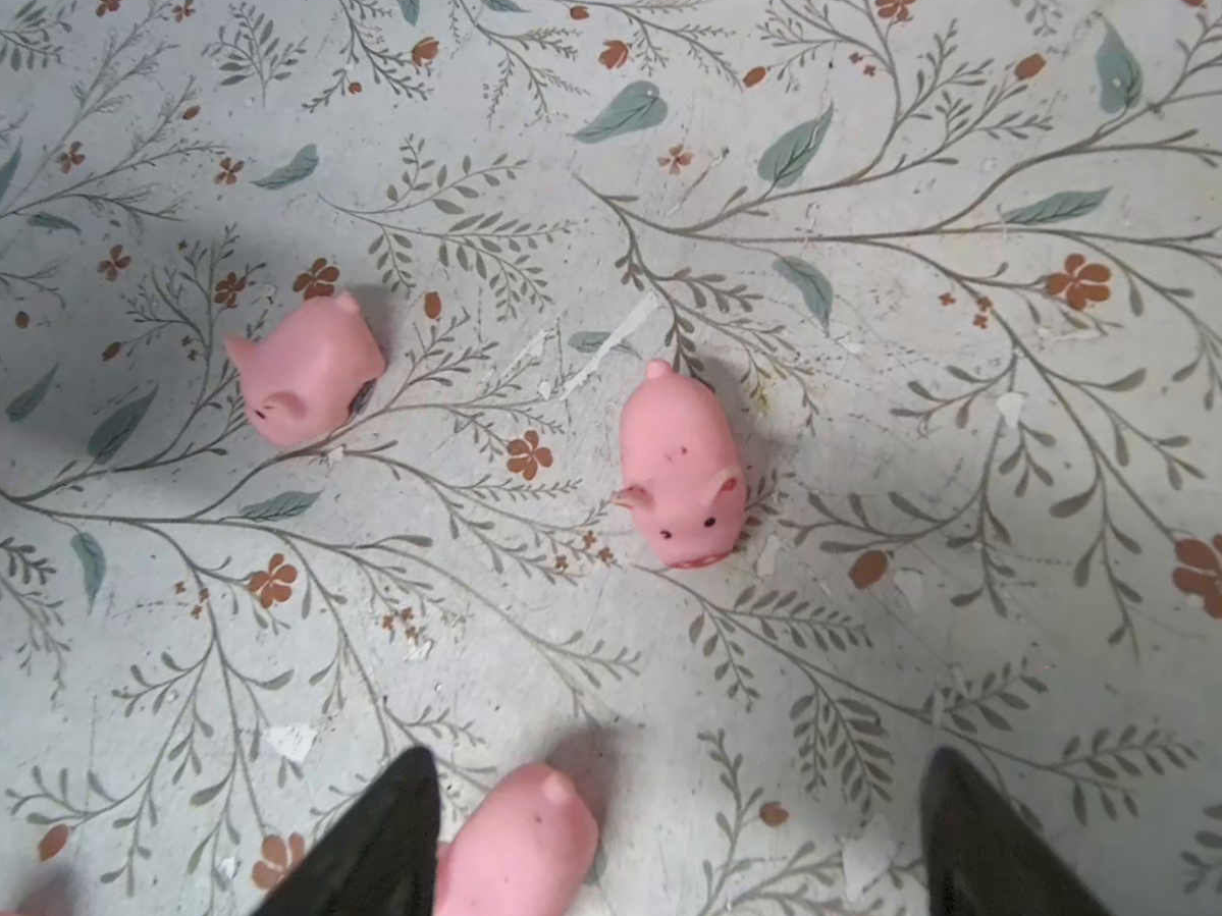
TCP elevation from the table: 0.09 meters
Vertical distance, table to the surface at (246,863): 0.00 meters
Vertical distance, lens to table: 0.19 meters
